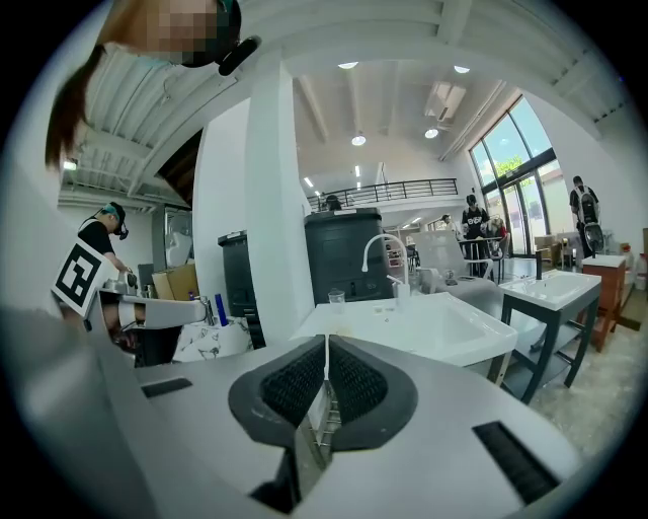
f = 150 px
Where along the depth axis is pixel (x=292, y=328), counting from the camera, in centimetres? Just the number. 66.0
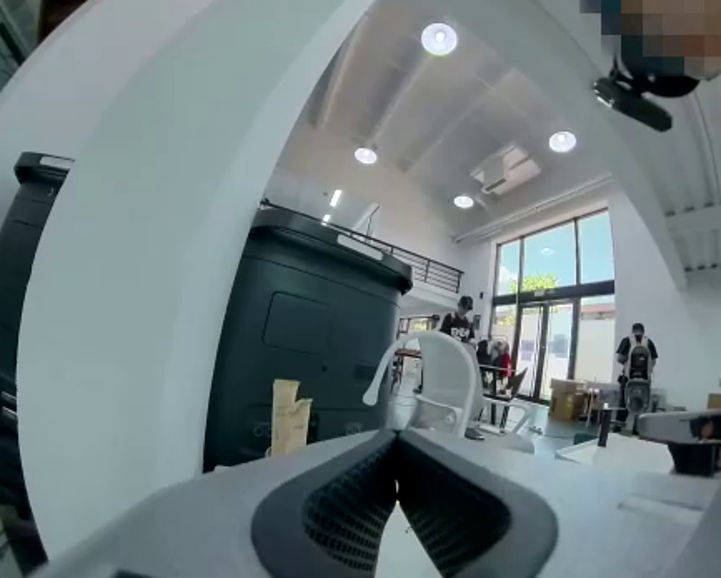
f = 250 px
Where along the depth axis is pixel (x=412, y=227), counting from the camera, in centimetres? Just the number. 633.4
